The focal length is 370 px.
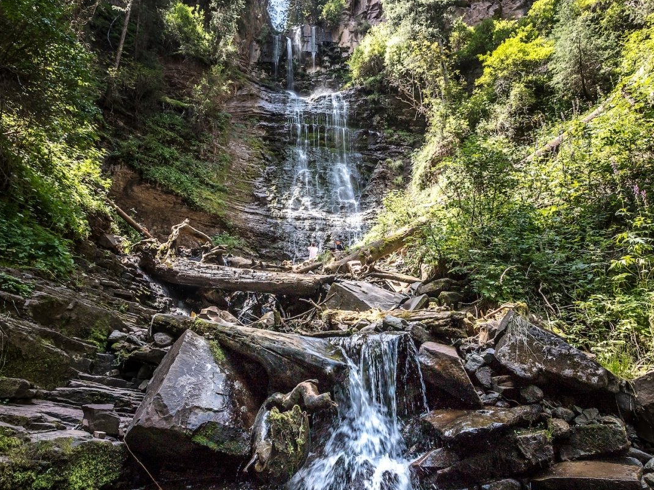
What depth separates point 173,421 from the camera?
359 centimetres

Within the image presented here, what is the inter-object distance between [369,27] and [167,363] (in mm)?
31287

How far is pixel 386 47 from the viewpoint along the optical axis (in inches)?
862

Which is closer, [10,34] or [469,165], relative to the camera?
[10,34]

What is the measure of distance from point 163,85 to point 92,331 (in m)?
17.3

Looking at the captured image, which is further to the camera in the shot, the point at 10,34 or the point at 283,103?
the point at 283,103

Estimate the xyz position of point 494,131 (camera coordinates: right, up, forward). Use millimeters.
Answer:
(6812, 4575, 14979)

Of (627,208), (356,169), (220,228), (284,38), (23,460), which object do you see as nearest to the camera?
(23,460)

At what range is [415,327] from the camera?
5.56 m

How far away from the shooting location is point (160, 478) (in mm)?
3674

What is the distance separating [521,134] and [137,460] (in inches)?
616

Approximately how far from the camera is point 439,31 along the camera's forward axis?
63.0 feet

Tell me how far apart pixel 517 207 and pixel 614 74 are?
372 inches

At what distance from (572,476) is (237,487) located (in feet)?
11.1

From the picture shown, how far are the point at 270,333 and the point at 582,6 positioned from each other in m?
18.8

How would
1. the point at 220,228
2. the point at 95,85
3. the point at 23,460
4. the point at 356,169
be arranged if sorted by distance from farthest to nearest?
the point at 356,169 → the point at 220,228 → the point at 95,85 → the point at 23,460

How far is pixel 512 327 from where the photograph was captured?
16.2ft

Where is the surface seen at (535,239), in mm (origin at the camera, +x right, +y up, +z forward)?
(3802, 86, 6676)

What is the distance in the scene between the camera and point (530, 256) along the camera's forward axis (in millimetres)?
6422

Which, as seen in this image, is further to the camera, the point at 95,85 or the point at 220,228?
the point at 220,228

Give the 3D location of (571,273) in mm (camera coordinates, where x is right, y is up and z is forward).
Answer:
(3988, -474, 5966)

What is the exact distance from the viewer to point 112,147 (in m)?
15.6

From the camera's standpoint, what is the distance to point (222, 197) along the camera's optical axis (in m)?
18.4
